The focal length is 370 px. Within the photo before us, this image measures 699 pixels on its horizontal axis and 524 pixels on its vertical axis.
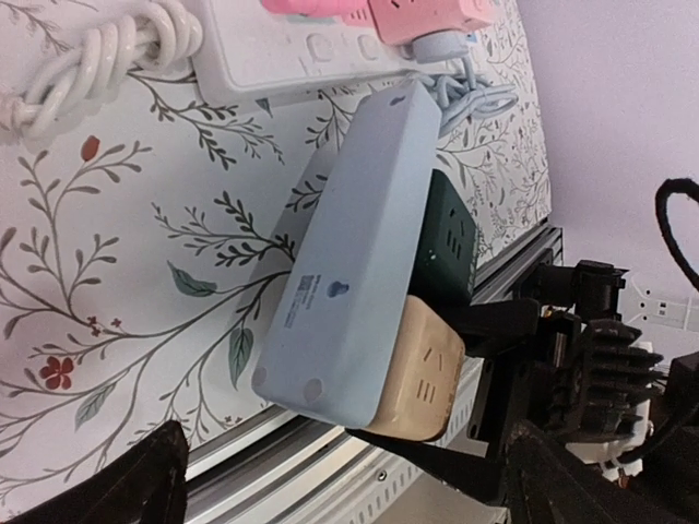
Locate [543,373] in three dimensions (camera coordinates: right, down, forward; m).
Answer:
(0.094, 0.056, 0.155)

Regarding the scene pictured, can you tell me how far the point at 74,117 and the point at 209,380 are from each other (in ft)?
0.458

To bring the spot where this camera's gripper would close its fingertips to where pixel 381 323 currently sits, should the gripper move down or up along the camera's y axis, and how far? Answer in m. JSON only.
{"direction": "up", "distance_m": 0.029}

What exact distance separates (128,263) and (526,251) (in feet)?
1.709

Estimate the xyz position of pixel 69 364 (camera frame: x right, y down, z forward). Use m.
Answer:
(-0.118, 0.046, 0.124)

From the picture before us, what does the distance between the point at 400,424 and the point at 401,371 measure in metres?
0.020

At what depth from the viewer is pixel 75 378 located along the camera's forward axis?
0.125 meters

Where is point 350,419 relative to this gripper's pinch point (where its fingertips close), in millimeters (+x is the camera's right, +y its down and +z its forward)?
(1, 2, 24)

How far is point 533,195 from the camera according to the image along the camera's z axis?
20.65 inches

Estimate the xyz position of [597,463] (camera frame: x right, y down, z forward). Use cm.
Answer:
(9.8, 8.0, 10.6)

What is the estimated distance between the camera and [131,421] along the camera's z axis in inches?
5.61

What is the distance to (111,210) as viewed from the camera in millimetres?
137

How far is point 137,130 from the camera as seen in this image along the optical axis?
14.2cm

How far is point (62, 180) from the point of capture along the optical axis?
0.395 feet

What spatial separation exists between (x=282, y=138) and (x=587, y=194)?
0.654m

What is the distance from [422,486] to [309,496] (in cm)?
15.7

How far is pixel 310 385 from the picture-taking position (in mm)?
117

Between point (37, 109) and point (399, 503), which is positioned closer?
point (37, 109)

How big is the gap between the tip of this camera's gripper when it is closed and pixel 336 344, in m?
0.036

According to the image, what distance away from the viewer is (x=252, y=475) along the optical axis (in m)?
0.193

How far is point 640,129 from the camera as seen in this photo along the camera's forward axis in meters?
0.504

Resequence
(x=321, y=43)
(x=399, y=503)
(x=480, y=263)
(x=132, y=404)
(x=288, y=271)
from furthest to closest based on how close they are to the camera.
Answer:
(x=480, y=263) → (x=399, y=503) → (x=288, y=271) → (x=321, y=43) → (x=132, y=404)

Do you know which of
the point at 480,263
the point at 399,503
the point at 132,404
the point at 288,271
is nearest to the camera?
the point at 132,404

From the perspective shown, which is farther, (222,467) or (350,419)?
(222,467)

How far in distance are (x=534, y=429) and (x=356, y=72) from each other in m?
0.194

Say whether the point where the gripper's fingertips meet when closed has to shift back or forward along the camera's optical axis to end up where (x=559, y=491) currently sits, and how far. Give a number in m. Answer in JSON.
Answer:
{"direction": "back", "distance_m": 0.028}

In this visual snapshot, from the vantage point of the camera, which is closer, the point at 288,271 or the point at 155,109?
the point at 155,109
